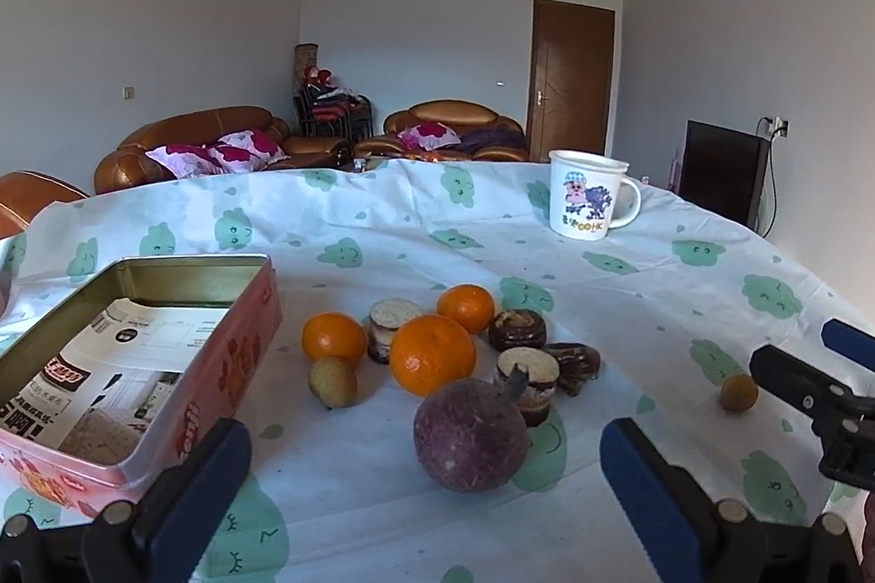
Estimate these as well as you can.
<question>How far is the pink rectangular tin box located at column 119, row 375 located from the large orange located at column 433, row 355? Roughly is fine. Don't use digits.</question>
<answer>Twenty centimetres.</answer>
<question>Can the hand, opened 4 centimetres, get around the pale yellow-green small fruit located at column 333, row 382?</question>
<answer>Yes.</answer>
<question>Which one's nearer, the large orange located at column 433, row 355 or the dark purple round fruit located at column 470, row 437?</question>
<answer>The dark purple round fruit.</answer>
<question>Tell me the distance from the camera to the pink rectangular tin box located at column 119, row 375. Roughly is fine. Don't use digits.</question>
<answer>Twenty-two centimetres.</answer>
